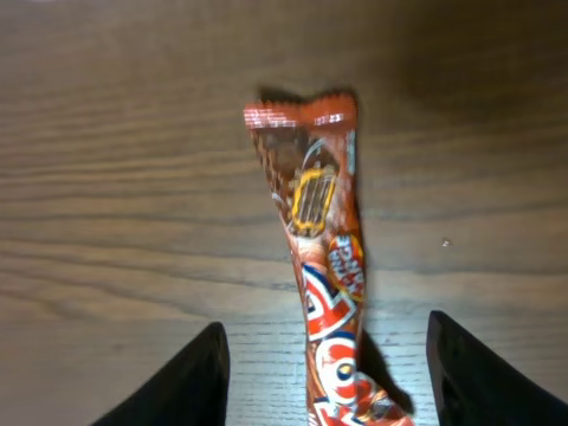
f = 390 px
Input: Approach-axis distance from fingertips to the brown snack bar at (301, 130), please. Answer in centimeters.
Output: ~10.6 centimeters
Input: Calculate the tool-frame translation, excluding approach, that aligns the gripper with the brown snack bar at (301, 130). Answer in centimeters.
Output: 0.8 centimeters to the left / 3.1 centimeters up
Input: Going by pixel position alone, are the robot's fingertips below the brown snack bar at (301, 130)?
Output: yes
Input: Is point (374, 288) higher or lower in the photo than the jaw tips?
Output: higher
